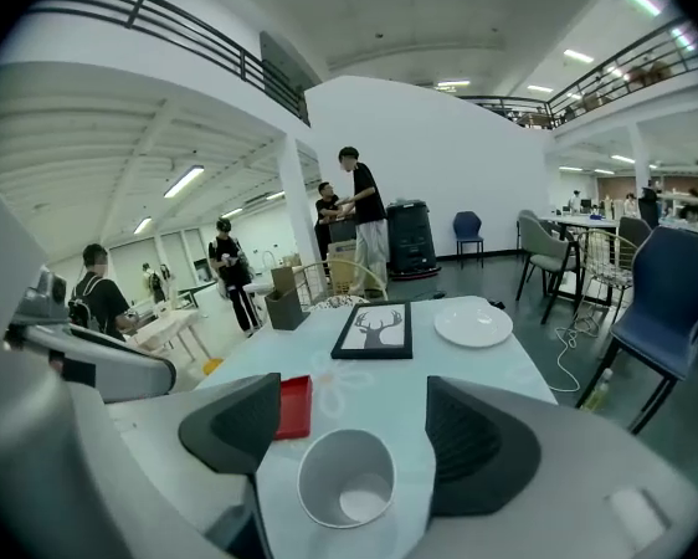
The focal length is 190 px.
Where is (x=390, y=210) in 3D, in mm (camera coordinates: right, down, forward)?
(531, -892, 2313)

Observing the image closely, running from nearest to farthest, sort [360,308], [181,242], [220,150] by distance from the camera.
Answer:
[360,308] < [220,150] < [181,242]

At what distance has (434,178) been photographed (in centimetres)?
253.8

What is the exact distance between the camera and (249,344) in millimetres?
451

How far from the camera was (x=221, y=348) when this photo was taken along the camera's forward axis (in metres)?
2.17

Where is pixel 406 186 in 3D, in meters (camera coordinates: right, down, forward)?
(0.891, -1.452, 2.700)

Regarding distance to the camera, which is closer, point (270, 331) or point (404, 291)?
point (270, 331)

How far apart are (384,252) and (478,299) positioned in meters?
1.69

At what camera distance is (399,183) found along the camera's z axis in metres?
2.72

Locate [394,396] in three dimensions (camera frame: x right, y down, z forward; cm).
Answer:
(6.2, 16.2, 22.9)

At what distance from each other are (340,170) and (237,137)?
1.72 m

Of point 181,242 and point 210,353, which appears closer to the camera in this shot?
point 210,353

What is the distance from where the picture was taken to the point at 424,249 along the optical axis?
7.578ft

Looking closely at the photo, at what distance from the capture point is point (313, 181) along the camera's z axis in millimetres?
4391

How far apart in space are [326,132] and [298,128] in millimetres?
527

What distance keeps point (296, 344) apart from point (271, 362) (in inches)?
2.71

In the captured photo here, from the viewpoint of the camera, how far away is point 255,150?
281.8 centimetres

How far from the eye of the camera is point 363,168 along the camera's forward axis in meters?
1.78

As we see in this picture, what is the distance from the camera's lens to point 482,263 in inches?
93.51

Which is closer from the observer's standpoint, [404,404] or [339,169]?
[404,404]

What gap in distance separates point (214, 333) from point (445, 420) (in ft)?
11.55

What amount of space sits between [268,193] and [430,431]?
585.6cm

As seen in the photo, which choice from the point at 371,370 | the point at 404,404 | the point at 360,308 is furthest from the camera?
the point at 360,308
